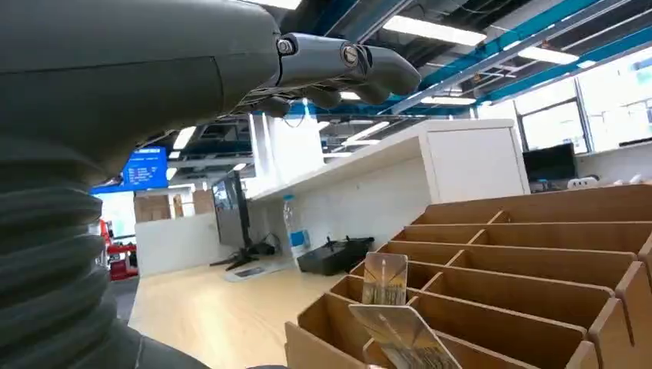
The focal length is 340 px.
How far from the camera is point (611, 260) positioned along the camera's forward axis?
14.4 centimetres

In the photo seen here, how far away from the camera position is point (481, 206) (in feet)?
0.85

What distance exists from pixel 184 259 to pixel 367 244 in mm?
1022

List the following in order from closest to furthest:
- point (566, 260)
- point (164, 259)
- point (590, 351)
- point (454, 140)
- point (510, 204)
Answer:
1. point (590, 351)
2. point (566, 260)
3. point (510, 204)
4. point (454, 140)
5. point (164, 259)

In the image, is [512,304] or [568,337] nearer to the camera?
[568,337]

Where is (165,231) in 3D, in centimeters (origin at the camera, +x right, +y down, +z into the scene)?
(-73.7, 20.2, 153.4)

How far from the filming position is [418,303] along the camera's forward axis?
20.1 centimetres

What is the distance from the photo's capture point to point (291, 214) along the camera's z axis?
106.7 cm

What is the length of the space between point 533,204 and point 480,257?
55 mm

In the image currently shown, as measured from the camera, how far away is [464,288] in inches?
7.69

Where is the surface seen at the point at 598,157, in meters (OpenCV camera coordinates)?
(1.946, -0.208, 2.349)

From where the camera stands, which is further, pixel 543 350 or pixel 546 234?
pixel 546 234

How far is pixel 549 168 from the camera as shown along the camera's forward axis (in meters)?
2.58

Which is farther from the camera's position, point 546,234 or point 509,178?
point 509,178

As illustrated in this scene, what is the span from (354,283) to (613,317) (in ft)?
0.60

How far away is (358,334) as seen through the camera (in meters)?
0.25

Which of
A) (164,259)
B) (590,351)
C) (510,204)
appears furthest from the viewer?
(164,259)

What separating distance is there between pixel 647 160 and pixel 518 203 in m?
2.71

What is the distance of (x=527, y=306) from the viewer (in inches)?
6.30

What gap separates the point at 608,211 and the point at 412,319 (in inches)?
5.82

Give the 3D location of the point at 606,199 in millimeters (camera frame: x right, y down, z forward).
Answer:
(158, 7, 186)

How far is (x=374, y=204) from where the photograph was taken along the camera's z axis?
0.83m

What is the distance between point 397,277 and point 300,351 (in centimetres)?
9.1
